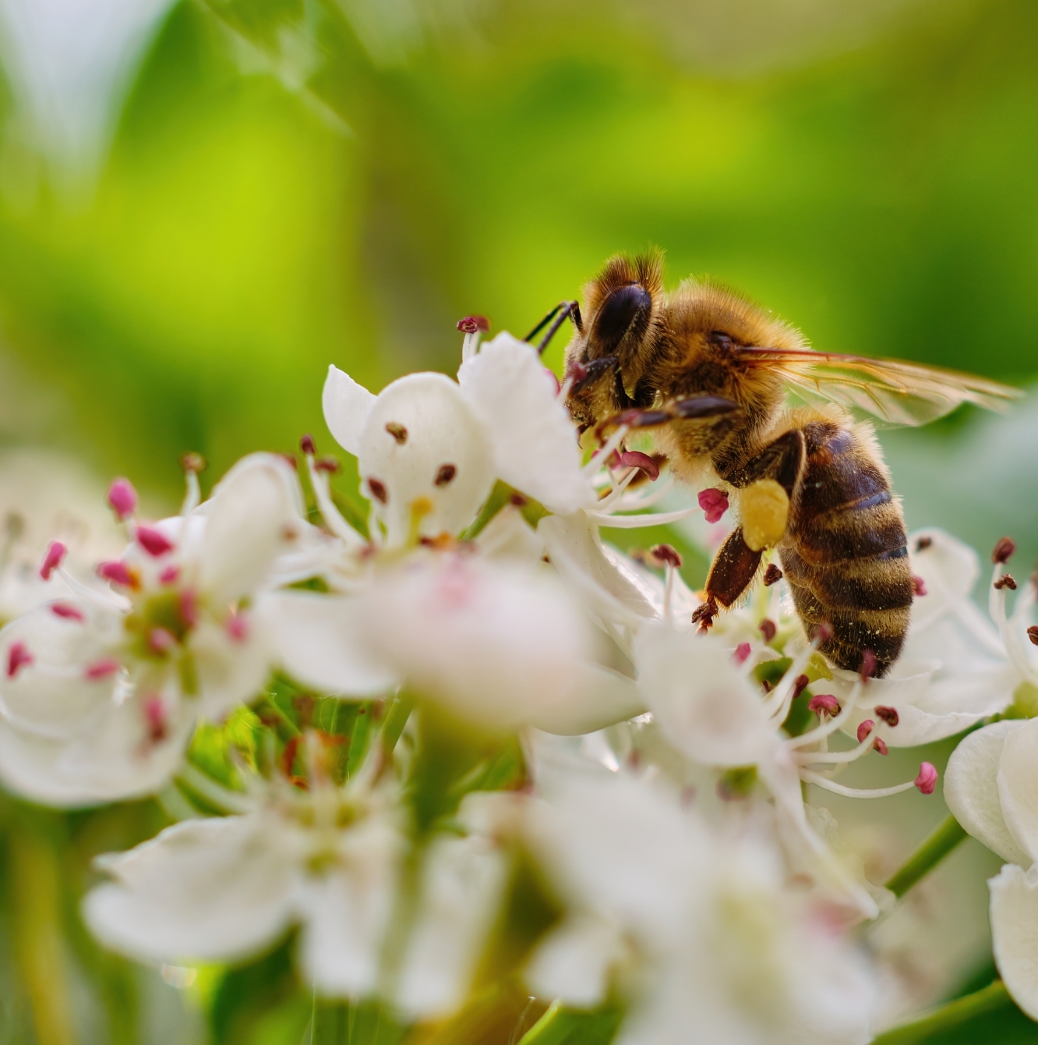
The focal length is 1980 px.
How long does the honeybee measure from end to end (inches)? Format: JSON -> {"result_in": 0.6}
